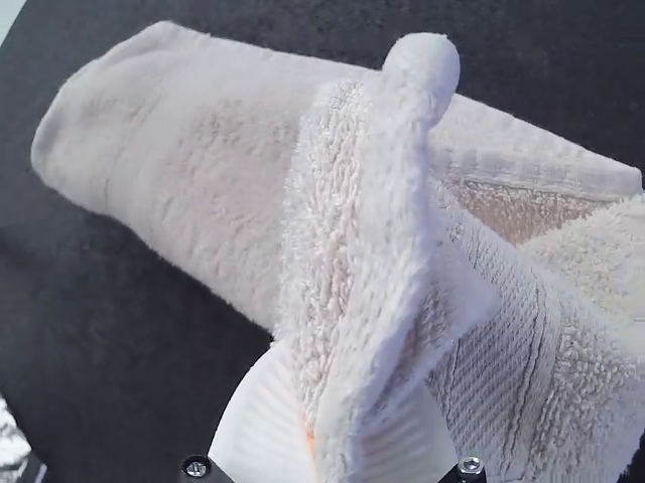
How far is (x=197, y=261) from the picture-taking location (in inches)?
8.99

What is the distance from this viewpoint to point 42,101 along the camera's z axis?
0.347m

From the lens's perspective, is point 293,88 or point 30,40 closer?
point 293,88

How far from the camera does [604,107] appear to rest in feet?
0.581

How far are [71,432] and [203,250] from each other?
148 mm

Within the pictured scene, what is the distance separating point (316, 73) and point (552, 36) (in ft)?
0.337

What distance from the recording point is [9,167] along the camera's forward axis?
35.4 centimetres

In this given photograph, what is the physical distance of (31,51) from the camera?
380 mm

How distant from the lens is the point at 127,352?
257mm

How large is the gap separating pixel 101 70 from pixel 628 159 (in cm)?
26.1

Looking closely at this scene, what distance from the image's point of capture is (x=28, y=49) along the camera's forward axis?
384 millimetres

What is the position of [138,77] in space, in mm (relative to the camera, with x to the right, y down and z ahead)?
(-99, -91, 258)

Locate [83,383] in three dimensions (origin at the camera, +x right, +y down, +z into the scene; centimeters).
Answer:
(-13.6, 7.2, 27.0)

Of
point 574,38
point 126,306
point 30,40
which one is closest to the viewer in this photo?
point 574,38

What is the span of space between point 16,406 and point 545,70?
36.0 cm

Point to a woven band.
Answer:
[499,367]

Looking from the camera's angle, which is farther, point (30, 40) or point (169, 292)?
point (30, 40)

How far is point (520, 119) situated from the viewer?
19.2 cm
